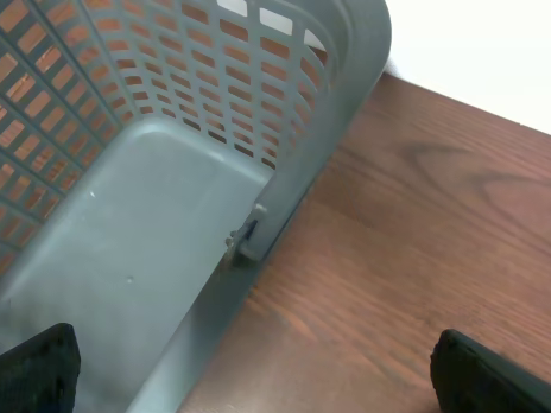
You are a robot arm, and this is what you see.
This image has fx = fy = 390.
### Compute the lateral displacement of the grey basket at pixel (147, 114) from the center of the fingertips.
13.5 centimetres left

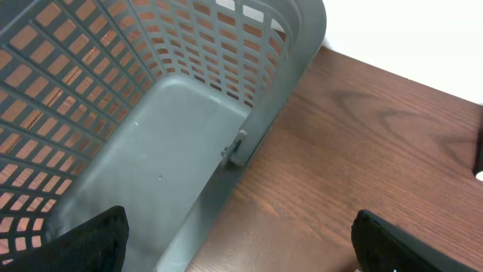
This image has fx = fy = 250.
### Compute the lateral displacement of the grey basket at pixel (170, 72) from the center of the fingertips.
13.8 centimetres left

